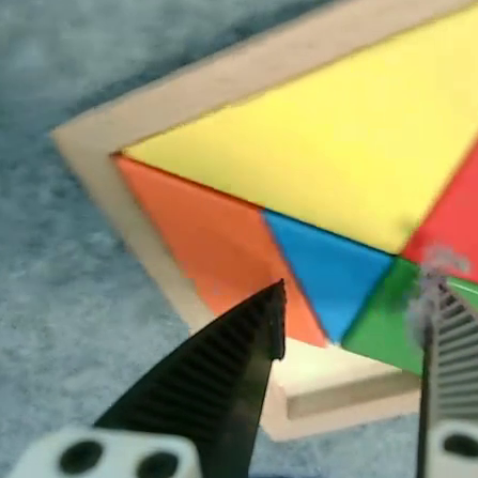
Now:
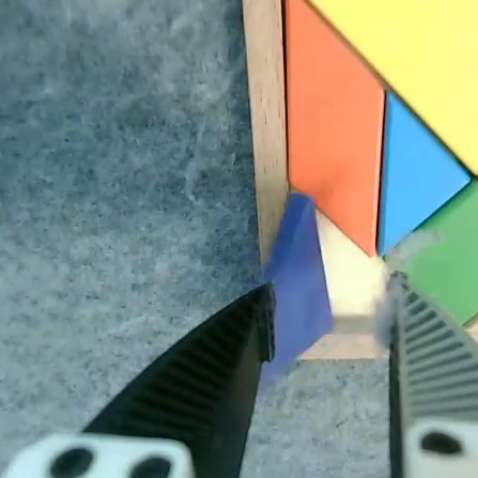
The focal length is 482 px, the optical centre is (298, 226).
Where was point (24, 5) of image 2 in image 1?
out of view
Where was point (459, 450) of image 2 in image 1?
on the gripper
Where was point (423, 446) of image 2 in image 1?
on the gripper
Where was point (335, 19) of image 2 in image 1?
[172, 169]
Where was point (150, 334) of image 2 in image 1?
hidden
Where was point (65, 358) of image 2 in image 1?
hidden
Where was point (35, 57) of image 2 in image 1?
out of view
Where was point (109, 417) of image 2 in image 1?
on the gripper
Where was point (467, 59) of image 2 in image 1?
[329, 154]
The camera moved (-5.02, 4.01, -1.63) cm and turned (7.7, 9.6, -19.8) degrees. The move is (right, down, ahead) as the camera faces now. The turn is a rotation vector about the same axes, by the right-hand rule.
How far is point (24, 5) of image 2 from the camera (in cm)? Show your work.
Match in image 1: out of view, so can't triangulate
Depth ~ 12.8 cm
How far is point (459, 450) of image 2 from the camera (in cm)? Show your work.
Match in image 1: it moves with the camera, so can't triangulate
Depth ~ 7.4 cm
